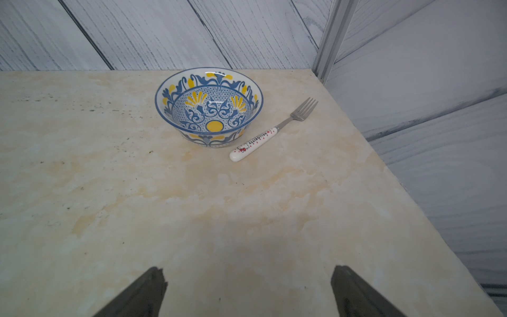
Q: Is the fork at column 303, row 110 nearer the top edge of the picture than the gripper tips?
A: Yes
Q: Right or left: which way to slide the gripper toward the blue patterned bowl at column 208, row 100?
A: Left
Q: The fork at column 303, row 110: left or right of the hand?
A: Right
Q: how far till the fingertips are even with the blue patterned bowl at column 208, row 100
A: 0.188 m
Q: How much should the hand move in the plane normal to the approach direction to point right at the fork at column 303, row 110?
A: Right 0.085 m, up 0.032 m
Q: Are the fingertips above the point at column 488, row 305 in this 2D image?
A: Yes
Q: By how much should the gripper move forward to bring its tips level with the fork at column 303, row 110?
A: 0.234 m
